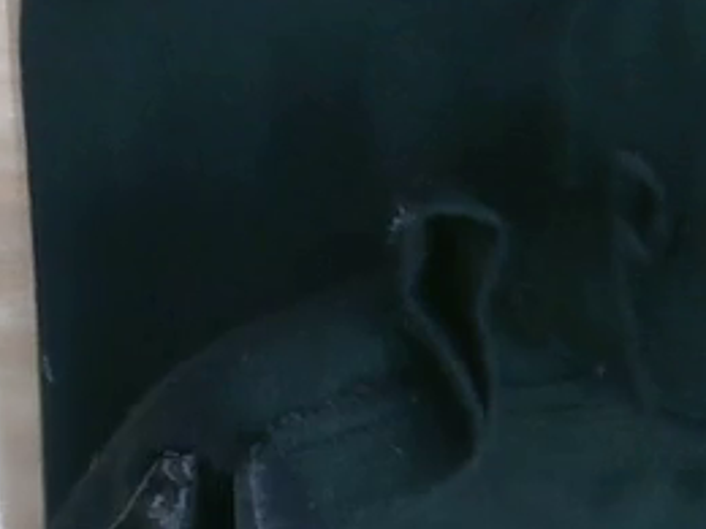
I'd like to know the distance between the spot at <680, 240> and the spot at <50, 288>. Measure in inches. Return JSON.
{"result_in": 5.9}
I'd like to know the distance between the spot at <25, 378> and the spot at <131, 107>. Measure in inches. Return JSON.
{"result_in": 2.3}
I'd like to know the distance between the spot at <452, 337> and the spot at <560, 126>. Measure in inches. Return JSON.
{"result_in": 3.3}
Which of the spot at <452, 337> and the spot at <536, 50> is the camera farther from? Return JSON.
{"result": "spot at <536, 50>"}
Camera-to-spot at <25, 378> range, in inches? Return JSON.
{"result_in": 8.1}
